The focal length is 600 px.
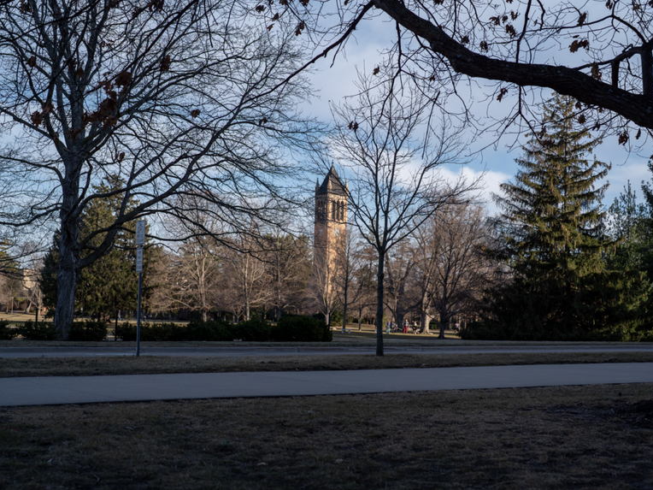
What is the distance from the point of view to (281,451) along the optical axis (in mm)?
4660

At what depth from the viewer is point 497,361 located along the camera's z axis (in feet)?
45.6

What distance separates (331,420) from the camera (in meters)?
5.93

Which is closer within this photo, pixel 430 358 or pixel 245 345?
pixel 430 358

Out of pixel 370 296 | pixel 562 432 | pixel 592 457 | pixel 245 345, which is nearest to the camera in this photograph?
pixel 592 457

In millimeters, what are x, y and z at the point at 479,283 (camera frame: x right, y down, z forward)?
(10737, 2695, 41937)

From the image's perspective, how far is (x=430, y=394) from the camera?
8.03m

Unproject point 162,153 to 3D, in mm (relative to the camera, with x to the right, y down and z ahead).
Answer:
(-4733, -2644, 17328)

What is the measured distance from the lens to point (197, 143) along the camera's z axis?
59.6 ft

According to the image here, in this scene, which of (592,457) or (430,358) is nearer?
(592,457)

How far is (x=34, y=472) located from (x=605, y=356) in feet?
50.8

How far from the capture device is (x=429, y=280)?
45.0 meters

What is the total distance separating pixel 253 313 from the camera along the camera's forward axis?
180 feet

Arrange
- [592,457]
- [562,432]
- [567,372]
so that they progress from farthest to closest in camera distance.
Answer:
[567,372] → [562,432] → [592,457]

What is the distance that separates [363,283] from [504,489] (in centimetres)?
5106

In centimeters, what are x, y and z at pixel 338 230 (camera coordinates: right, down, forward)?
(105, -123, 5088)

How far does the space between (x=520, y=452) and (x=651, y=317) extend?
36.6 meters

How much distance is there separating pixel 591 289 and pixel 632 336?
3609mm

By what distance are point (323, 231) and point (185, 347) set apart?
34.5ft

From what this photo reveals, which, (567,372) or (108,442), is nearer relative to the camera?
(108,442)

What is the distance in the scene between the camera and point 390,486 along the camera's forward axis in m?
3.78

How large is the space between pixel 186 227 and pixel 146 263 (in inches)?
1106

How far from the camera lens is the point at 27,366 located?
10.3 meters
